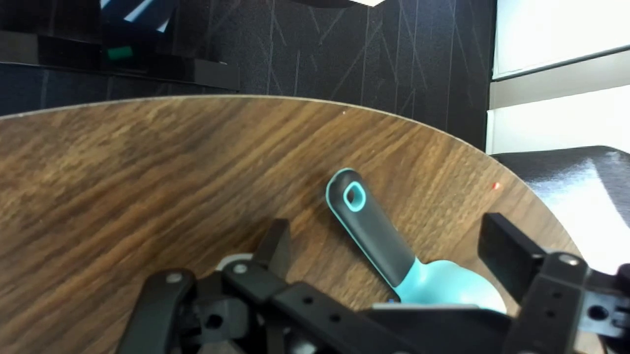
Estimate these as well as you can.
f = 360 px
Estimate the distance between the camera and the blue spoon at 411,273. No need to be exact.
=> Close to 20 cm.
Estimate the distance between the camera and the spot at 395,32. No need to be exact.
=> Close to 158 cm.
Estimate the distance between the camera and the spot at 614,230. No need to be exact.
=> Close to 109 cm.
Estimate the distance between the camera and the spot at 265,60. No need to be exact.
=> Close to 128 cm.
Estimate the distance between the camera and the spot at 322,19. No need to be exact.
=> Close to 140 cm.
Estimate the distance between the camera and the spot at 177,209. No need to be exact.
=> Close to 14 cm.
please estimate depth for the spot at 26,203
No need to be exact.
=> Its depth is about 12 cm.
